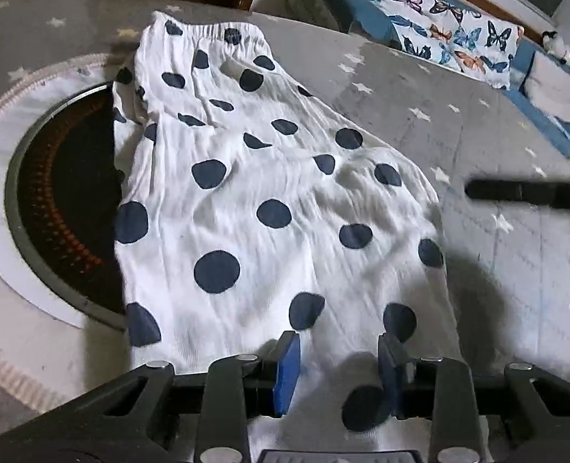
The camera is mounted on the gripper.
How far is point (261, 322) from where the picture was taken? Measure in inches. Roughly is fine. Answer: Roughly 7 inches from the viewpoint.
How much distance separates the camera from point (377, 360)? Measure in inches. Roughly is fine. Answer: The depth is 6 inches.
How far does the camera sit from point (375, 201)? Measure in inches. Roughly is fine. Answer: Roughly 9 inches from the viewpoint.
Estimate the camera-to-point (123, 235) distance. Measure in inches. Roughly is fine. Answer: Around 7 inches.
